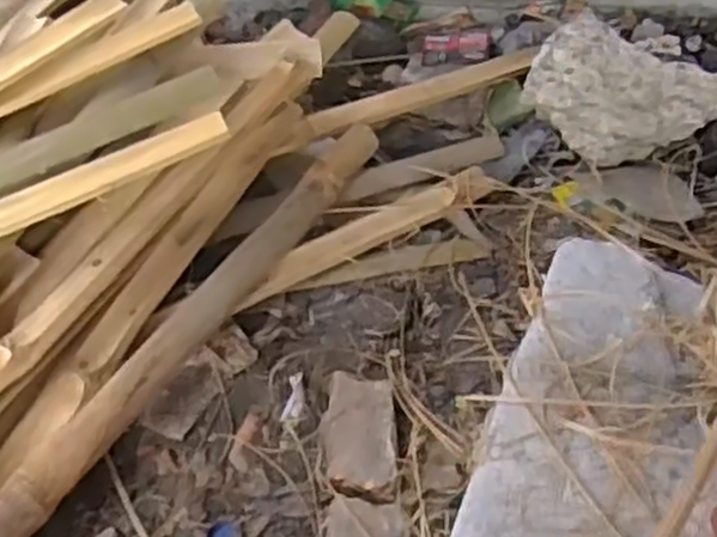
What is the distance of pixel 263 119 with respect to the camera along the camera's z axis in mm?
909

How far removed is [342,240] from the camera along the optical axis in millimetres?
938

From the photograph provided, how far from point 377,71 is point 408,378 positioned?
0.45 m

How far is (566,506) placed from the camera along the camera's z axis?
0.72 metres

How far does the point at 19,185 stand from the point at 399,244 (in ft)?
1.24

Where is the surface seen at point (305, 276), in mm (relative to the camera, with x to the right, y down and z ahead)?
(-53, 8, 928)

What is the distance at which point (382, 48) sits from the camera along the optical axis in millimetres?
1160

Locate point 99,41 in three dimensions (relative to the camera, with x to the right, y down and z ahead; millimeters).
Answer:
(-248, -220, 866)

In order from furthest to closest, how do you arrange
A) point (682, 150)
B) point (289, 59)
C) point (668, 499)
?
point (682, 150) → point (289, 59) → point (668, 499)

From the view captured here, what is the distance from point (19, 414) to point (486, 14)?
0.77 m

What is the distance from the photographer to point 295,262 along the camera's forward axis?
926mm

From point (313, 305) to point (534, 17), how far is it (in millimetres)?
515

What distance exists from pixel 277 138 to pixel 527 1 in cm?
43.7

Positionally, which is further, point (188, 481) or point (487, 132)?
point (487, 132)

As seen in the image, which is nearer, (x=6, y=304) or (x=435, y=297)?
(x=6, y=304)

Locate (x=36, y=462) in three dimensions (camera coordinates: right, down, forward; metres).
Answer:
(-0.262, 0.158, 0.756)

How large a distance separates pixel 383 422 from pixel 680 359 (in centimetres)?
27.3

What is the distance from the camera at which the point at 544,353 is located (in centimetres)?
79.9

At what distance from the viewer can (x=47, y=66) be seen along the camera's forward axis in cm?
85.0

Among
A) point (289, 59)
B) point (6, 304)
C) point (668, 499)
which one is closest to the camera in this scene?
point (668, 499)

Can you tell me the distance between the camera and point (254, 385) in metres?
0.88

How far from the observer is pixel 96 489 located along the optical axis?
817 mm

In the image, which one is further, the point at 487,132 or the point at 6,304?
the point at 487,132
